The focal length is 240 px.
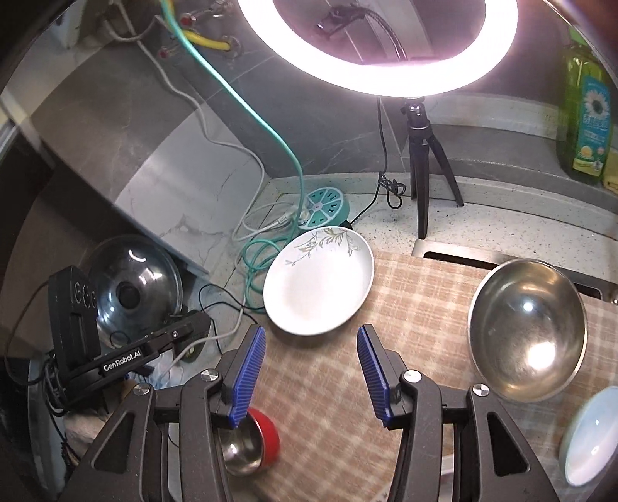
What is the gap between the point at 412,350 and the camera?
0.837ft

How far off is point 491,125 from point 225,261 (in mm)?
634

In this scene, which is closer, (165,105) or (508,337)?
(508,337)

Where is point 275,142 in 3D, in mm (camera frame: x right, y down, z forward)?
(-74, -271, 463)

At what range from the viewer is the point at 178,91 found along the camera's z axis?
1.111 feet

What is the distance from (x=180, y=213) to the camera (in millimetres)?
436

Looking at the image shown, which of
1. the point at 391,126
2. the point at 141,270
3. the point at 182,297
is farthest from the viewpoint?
the point at 182,297

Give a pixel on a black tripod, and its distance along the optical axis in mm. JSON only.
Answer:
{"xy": [422, 155], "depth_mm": 257}

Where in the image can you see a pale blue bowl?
[591,436]

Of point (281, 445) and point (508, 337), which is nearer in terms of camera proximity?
point (508, 337)

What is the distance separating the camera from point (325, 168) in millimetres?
479

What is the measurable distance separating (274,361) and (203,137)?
470 millimetres

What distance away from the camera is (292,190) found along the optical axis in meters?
0.583

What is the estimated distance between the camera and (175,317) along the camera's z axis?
521 mm

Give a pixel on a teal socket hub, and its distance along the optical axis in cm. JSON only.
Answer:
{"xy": [325, 205], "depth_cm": 46.8}

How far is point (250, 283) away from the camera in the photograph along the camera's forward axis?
49.4 centimetres

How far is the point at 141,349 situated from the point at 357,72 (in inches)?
12.52

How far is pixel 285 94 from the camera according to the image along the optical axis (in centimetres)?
33.0

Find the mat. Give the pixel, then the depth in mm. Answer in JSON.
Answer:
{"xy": [417, 293], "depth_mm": 289}

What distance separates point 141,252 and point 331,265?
0.490 metres

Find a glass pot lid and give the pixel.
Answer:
[131, 293]

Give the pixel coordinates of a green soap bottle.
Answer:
(586, 116)

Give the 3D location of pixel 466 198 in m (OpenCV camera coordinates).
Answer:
(0.270, -0.120, 0.336)
